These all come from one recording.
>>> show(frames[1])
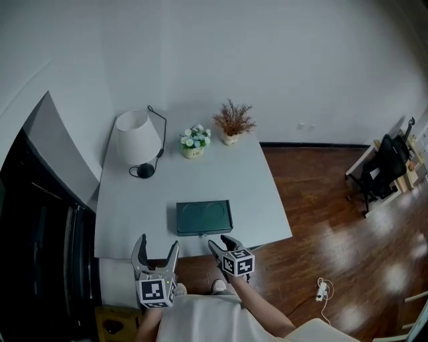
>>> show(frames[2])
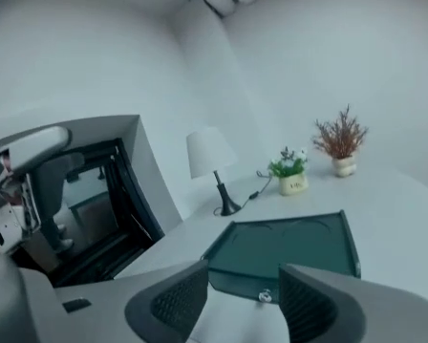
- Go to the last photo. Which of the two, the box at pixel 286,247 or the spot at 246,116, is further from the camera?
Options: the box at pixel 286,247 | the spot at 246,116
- the spot at 246,116
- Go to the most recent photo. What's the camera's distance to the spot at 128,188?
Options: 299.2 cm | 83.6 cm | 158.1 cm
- 83.6 cm
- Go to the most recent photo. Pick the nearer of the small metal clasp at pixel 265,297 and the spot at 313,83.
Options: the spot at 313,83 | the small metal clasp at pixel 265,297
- the small metal clasp at pixel 265,297
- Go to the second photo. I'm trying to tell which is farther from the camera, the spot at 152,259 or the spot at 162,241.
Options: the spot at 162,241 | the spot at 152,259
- the spot at 162,241
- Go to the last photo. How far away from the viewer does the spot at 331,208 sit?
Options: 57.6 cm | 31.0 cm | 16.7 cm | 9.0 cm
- 31.0 cm
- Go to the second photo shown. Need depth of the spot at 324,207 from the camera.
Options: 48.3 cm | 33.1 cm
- 33.1 cm
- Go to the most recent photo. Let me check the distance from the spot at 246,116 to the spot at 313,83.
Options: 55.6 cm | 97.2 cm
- 55.6 cm
